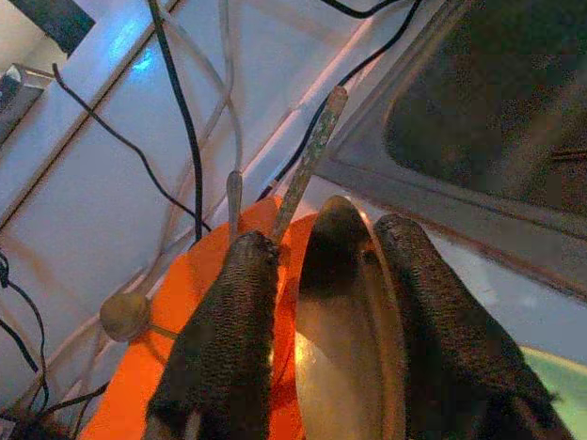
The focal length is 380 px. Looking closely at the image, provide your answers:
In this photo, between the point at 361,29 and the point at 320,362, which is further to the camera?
the point at 361,29

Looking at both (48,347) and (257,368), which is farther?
(48,347)

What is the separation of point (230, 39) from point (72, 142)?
0.184 m

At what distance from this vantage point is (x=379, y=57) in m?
0.410

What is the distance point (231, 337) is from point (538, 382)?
1.91 inches

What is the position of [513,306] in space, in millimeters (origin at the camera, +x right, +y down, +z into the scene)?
(83, 33, 145)

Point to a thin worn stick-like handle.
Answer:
(309, 159)

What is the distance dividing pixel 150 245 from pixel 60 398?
0.664 feet

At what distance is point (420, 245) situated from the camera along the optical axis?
0.269 ft

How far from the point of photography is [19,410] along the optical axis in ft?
1.408

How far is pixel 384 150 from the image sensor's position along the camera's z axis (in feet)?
0.984

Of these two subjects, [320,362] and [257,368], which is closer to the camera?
[257,368]

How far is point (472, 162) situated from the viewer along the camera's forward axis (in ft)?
1.220

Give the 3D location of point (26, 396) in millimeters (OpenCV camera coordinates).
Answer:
(-301, 199, 429)

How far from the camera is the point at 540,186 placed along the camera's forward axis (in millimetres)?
372

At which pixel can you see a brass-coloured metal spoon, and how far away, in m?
(341,352), 0.142 m

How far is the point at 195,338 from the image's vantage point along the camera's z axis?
6.6 cm

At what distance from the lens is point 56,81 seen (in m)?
0.335

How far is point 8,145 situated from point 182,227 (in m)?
0.170
